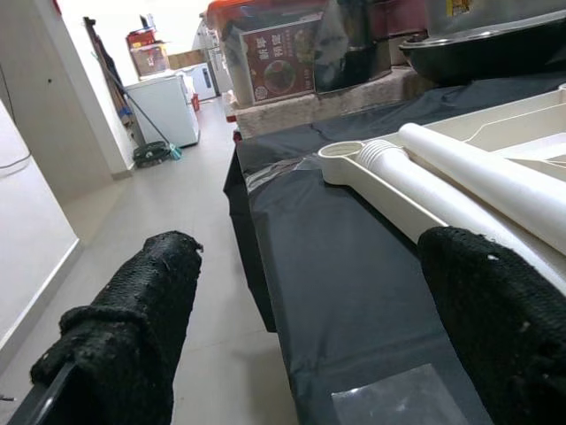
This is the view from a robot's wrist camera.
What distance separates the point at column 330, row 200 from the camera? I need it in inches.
It's 15.5 in away.
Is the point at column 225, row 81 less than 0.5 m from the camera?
no
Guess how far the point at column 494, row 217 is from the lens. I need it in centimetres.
Looks like 23.2 cm.
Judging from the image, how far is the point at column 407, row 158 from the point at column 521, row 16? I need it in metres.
Around 0.538 m.
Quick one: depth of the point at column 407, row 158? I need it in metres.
About 0.351 m.
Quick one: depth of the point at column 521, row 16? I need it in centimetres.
Roughly 66.7 cm from the viewpoint.
